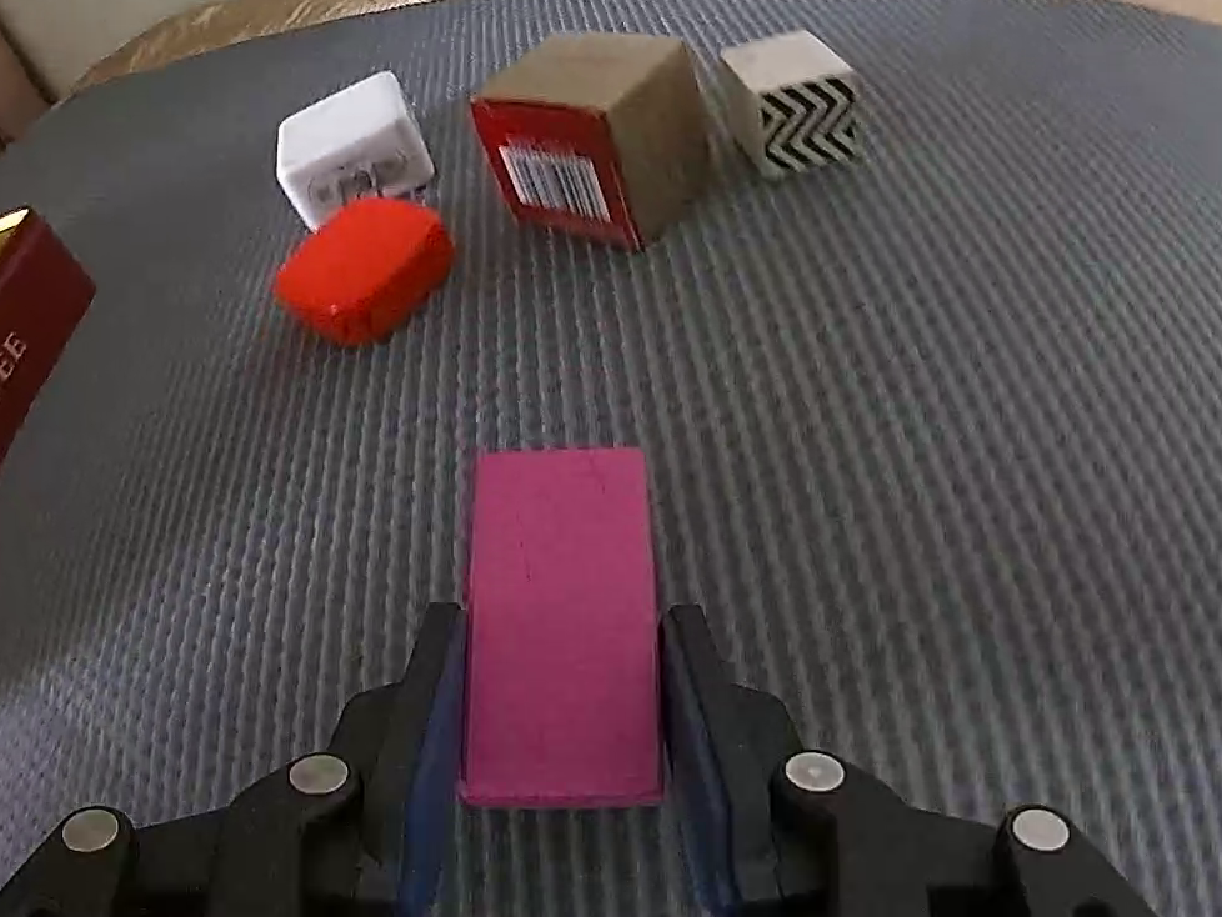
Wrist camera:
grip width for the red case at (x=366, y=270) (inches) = 2
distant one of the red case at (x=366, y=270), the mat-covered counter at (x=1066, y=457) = red case
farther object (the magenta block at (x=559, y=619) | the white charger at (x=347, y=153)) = white charger
